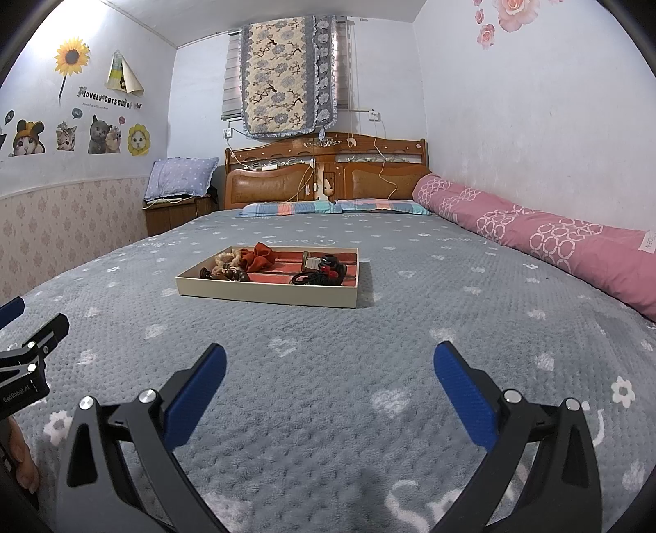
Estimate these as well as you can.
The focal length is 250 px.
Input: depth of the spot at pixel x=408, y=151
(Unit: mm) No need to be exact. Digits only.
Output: 1968
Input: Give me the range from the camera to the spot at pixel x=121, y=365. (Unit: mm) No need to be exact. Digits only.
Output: 211
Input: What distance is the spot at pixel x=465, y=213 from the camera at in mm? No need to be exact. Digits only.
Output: 1063
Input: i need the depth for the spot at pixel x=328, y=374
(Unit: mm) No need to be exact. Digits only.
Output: 240
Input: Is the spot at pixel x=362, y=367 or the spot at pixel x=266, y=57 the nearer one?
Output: spot at pixel x=362, y=367
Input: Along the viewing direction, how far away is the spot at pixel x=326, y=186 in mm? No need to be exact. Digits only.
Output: 1958
